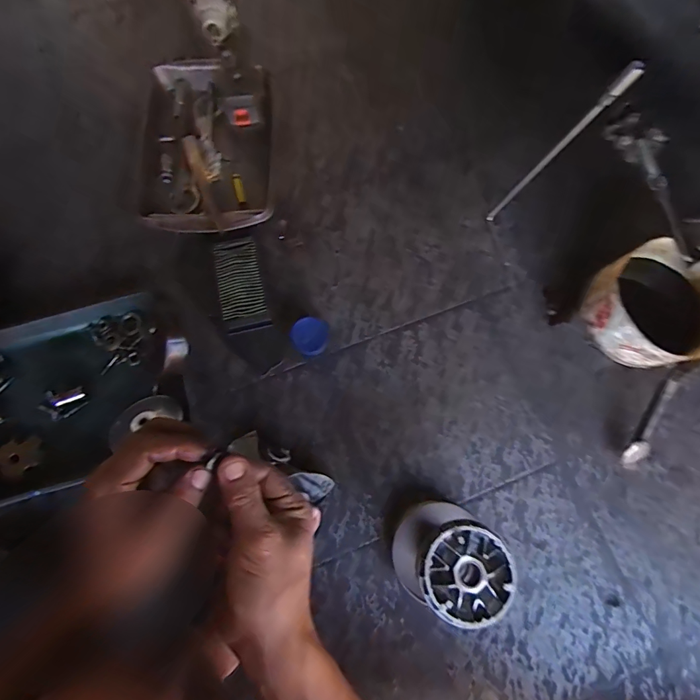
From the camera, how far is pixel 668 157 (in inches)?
20.54

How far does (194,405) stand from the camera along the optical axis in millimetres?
633

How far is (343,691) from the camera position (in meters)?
0.272

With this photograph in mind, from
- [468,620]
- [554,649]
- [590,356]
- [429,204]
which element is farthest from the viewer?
[429,204]

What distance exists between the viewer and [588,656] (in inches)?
23.13

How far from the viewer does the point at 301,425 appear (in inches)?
25.77

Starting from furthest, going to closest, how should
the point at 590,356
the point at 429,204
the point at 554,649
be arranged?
1. the point at 429,204
2. the point at 590,356
3. the point at 554,649

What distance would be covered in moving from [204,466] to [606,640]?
655mm

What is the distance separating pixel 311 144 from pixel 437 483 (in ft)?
2.127

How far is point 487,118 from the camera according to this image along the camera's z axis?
0.774 m

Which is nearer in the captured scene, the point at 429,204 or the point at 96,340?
the point at 96,340

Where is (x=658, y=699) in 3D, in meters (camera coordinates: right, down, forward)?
(0.430, 0.486, 0.577)

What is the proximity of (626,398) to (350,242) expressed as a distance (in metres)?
0.535

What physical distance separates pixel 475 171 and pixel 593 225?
237 mm

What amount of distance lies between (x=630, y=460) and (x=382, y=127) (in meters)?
0.733

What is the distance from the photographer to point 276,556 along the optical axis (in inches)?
10.64

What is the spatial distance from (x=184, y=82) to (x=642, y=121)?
2.565 feet

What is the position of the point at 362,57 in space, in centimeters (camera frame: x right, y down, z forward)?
(2.7, -64.6, 89.7)

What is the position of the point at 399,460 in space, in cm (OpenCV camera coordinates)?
(7.9, 17.5, 64.7)

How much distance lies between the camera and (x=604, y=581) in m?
0.614

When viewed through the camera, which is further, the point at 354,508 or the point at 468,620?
the point at 354,508

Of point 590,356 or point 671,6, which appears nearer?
point 671,6

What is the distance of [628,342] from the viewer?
23.31 inches
